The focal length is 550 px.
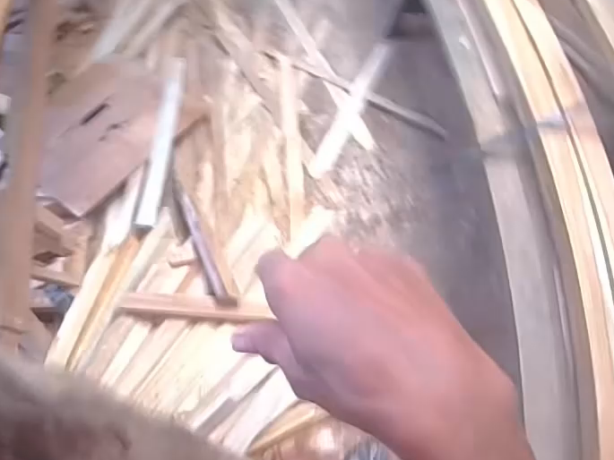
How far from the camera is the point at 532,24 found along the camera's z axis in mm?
1305

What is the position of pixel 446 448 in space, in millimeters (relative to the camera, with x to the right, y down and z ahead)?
(56, 79, 195)

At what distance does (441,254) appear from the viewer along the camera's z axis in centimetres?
160.8

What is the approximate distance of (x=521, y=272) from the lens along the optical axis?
3.648 ft

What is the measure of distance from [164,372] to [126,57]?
4.098 feet

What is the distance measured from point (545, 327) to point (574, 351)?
0.081 m

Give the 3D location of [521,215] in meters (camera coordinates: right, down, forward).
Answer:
(0.473, -0.053, 1.150)

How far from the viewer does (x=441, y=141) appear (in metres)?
1.770

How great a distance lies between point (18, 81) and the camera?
1160 mm

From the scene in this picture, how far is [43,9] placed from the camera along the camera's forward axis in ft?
4.428

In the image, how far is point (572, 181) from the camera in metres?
1.089

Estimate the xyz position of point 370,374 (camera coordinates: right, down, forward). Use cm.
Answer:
(2.6, 5.6, 21.2)

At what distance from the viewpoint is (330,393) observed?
229mm

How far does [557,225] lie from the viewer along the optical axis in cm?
109.5
